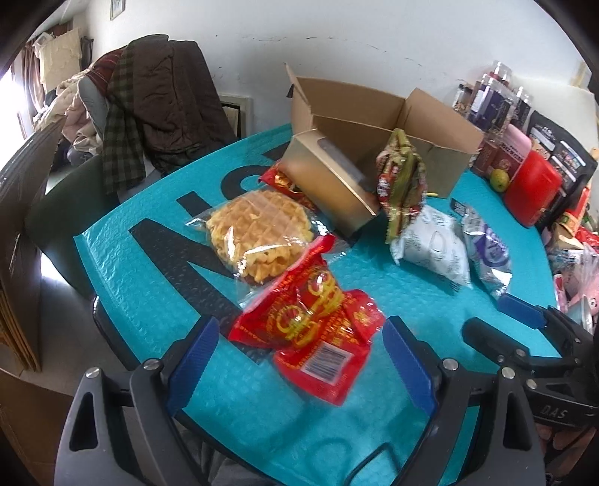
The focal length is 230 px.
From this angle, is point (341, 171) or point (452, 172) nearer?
point (341, 171)

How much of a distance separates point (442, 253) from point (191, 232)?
0.231 m

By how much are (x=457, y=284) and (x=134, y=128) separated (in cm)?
78.3

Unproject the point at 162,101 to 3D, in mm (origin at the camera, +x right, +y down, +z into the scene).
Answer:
(-406, -451, 483)

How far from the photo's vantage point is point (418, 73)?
0.417 metres

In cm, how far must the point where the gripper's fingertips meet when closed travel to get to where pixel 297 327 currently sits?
1.1

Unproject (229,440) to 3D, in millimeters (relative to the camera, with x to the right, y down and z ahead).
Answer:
(-44, 119, 105)

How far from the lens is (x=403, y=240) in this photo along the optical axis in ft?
0.606

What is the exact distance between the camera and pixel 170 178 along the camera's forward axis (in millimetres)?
233

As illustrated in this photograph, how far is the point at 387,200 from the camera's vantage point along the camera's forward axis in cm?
18.4

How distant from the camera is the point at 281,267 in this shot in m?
0.171

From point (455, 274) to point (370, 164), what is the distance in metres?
0.152

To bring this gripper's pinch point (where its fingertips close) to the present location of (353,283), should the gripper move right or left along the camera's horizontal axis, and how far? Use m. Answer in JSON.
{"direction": "right", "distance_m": 0.047}

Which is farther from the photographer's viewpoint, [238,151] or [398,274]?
[238,151]

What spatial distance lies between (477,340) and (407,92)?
661 mm

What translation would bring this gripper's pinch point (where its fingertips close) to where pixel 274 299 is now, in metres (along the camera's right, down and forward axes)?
(-0.014, -0.007, 0.004)

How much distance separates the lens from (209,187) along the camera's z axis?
0.237 metres

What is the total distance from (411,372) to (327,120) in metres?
0.216

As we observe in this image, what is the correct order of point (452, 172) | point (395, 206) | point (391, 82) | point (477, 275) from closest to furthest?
point (395, 206), point (477, 275), point (452, 172), point (391, 82)

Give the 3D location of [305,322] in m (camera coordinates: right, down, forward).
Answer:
(0.004, 0.043, 0.137)

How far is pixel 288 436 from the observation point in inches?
4.44

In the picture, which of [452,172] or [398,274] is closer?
[398,274]

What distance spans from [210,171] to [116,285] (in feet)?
0.568

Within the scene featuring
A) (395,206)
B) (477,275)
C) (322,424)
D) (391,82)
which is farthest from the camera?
(391,82)

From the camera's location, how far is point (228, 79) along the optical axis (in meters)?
0.718

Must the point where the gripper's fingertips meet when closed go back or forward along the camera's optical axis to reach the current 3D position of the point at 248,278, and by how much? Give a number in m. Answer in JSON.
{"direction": "forward", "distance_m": 0.041}

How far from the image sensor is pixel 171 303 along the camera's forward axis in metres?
0.154
